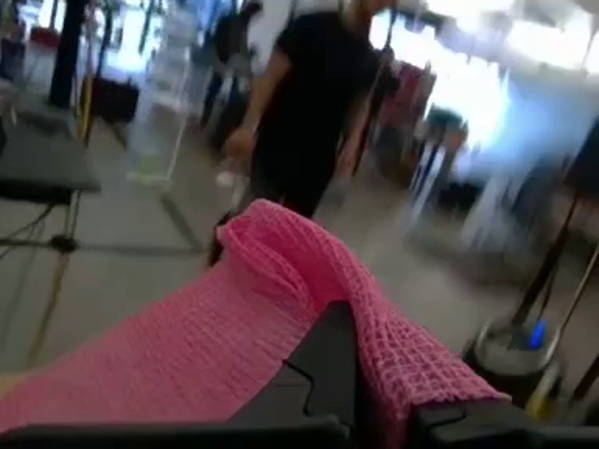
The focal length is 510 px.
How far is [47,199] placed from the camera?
85.8 centimetres

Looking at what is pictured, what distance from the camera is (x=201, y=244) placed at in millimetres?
3262

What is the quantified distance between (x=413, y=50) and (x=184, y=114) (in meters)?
2.16

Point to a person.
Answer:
(324, 93)

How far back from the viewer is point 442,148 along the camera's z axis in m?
4.68

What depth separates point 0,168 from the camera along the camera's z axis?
2.722ft

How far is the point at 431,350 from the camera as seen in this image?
0.259 ft

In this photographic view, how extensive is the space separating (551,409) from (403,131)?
9.939 ft

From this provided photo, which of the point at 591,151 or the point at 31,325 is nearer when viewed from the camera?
the point at 31,325

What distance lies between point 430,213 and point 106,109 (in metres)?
3.05

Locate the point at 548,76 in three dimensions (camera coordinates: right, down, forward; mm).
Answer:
(2038, -1208, 4115)

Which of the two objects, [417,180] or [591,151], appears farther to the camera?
[417,180]

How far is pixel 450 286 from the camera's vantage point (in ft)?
13.07

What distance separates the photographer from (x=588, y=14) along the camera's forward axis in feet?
12.78

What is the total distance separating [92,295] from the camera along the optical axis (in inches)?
95.15

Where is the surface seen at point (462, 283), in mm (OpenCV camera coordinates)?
(1343, 488, 4124)

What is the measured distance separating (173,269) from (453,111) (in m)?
2.98

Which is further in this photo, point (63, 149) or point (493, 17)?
point (493, 17)
